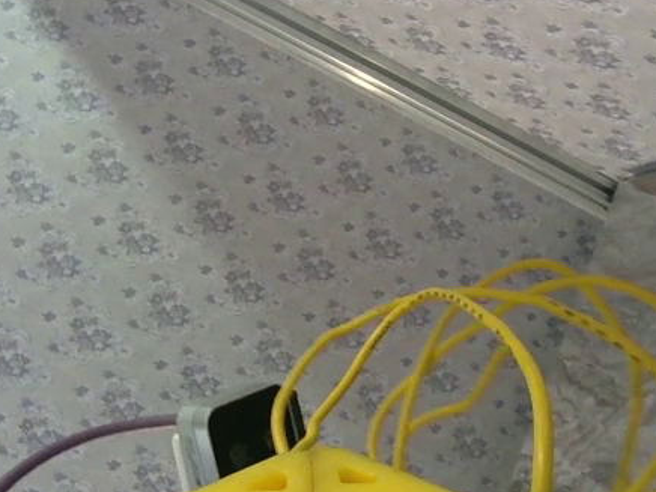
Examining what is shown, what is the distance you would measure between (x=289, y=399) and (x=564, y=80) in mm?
498

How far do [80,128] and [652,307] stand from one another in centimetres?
62.3

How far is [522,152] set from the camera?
0.742 m

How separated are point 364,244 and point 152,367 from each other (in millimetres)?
282

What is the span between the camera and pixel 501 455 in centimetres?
71.6

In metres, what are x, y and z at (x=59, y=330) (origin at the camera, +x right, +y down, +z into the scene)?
(-0.290, 0.091, 0.621)

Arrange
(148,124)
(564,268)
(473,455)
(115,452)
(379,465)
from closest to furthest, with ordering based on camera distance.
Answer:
(379,465)
(115,452)
(148,124)
(473,455)
(564,268)

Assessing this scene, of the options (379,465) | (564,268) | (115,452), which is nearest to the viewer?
(379,465)

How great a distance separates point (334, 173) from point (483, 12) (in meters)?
0.242

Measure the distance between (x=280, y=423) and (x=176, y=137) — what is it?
50.3cm

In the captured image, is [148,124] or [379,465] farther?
[148,124]

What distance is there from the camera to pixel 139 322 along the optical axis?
0.640 m

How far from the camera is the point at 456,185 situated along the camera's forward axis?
741 mm

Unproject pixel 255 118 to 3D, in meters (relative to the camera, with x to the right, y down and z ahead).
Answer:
(-0.087, -0.151, 0.693)

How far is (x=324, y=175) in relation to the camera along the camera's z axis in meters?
0.704

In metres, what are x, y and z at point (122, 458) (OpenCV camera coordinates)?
(-0.222, 0.230, 0.621)

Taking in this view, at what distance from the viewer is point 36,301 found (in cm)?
61.9

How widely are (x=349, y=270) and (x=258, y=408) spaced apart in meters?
0.465

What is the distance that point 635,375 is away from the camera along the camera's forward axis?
51.9cm

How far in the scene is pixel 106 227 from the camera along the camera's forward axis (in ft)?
2.110

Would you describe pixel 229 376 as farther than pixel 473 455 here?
No

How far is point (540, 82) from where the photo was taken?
2.050ft

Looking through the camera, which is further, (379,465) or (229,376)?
(229,376)
